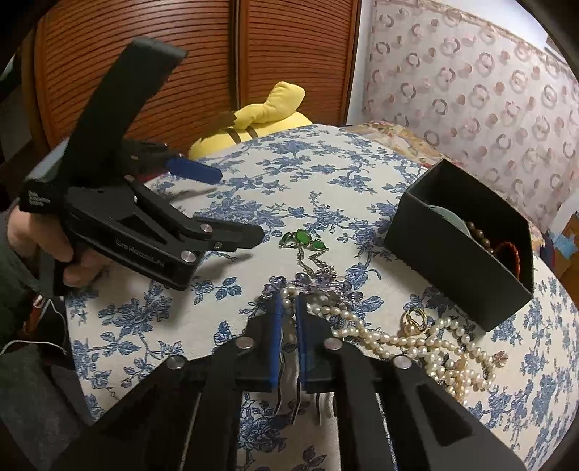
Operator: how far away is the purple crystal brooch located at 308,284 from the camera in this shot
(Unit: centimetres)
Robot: 15.4 cm
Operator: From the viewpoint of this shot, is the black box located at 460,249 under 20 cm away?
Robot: yes
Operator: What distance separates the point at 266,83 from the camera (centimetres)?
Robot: 72.1 cm
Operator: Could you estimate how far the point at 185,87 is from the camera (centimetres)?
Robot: 55.8 cm
